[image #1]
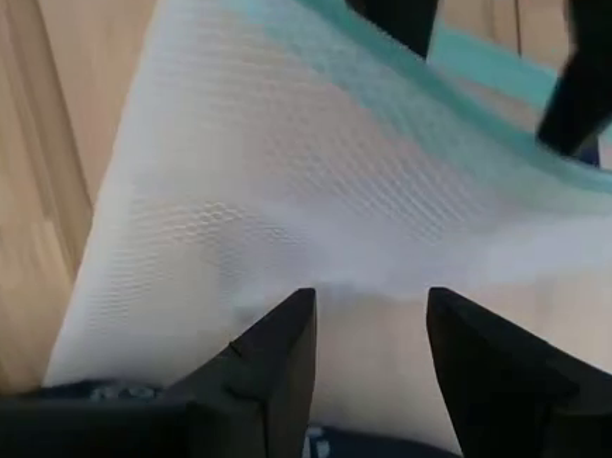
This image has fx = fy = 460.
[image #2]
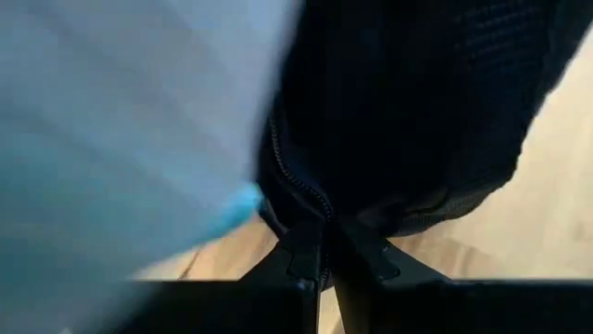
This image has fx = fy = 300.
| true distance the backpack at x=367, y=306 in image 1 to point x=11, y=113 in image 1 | 18.3 centimetres |
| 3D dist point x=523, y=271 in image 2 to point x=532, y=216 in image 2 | 3.5 centimetres |
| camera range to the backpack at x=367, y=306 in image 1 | 22.4 centimetres |
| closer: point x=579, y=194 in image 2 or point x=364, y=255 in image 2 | point x=364, y=255 in image 2 |
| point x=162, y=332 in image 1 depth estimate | 22.8 centimetres |
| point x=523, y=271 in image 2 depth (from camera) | 18.1 centimetres |
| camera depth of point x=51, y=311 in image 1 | 22.6 centimetres |
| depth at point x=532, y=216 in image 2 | 19.0 centimetres |
